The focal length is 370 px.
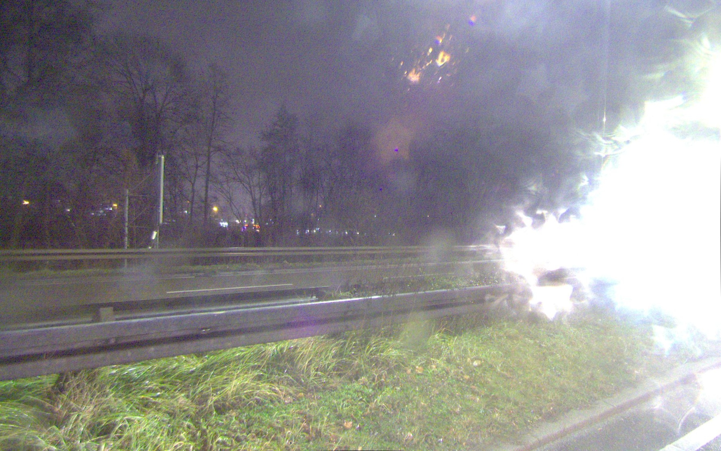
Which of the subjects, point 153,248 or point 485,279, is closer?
point 485,279

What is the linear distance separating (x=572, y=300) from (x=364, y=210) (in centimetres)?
1762

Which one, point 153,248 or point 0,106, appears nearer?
point 153,248

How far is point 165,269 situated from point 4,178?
922 cm

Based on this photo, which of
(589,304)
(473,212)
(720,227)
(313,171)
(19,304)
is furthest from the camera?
(720,227)

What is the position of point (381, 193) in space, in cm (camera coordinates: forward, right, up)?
(2412, 117, 218)

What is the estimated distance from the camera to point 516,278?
483 cm

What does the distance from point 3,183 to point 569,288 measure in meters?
20.5

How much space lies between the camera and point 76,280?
10.4 metres

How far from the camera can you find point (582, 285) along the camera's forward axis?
5.73m

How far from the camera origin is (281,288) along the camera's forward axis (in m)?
8.43

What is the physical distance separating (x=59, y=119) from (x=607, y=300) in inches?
947

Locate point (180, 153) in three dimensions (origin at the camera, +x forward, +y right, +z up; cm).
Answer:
(3595, -1780, 696)

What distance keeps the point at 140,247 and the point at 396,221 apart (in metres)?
14.8

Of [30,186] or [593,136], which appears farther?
[30,186]

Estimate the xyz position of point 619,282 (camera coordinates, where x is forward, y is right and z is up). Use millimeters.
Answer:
(6420, 4454, -896)

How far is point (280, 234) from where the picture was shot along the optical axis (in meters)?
17.8

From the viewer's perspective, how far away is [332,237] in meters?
23.9

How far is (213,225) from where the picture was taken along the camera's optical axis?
1658 centimetres

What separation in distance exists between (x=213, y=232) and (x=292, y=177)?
24.2m

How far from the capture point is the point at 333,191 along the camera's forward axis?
2351cm

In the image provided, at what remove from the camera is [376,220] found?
22102 millimetres

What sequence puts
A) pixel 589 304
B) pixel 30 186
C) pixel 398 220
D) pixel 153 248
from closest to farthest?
pixel 589 304 → pixel 153 248 → pixel 30 186 → pixel 398 220
